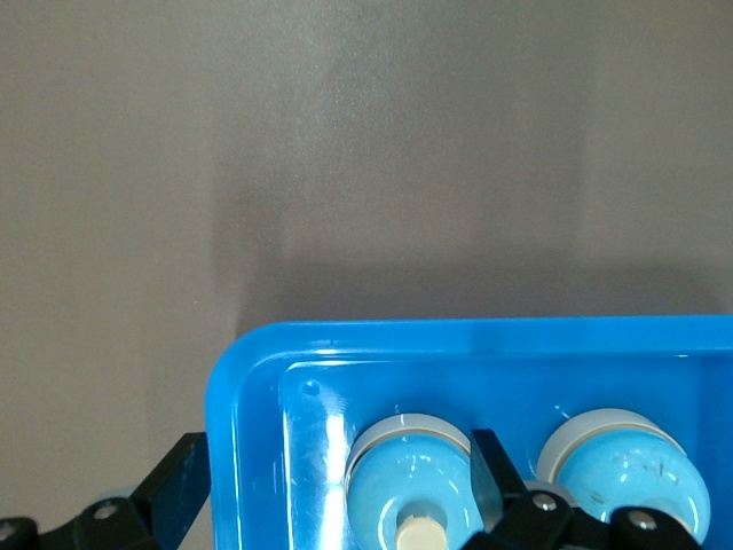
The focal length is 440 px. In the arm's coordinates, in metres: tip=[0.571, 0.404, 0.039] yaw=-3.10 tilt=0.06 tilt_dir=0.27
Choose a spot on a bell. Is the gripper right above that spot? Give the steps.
Bell: pixel (409, 482)
Spot straight below the gripper: (349, 394)
Error right in the image ≈ 0.025 m
Error up in the image ≈ -0.022 m
Image right, in the arm's axes = (cos(yaw), sin(yaw)) = (cos(-3.10), sin(-3.10)) = (-0.999, -0.042)
Image up, in the arm's axes = (-sin(yaw), cos(yaw)) = (0.042, -0.999)
Move = error right × image right + error up × image up = 0.025 × (-0.999, -0.042) + (-0.022) × (0.042, -0.999) = (-0.026, 0.021) m
Goal = tip + move = (0.571, 0.404) + (-0.026, 0.021) = (0.545, 0.425) m
Length of the move = √((-0.026)² + 0.021²) = 0.033 m
Lined up (within 0.02 m)? 0.033 ≥ 0.02, so no
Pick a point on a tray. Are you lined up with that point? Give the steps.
Tray: pixel (458, 337)
Spot straight below the gripper: (349, 394)
Error right in the image ≈ 0.045 m
Error up in the image ≈ 0.035 m
Image right, in the arm's axes = (cos(yaw), sin(yaw)) = (cos(-3.10), sin(-3.10)) = (-0.999, -0.042)
Image up, in the arm's axes = (-sin(yaw), cos(yaw)) = (0.042, -0.999)
Move = error right × image right + error up × image up = 0.045 × (-0.999, -0.042) + 0.035 × (0.042, -0.999) = (-0.043, -0.037) m
Goal = tip + move = (0.571, 0.404) + (-0.043, -0.037) = (0.528, 0.367) m
Length of the move = √((-0.043)² + (-0.037)²) = 0.057 m
Lined up (within 0.02 m)? 0.057 ≥ 0.02, so no
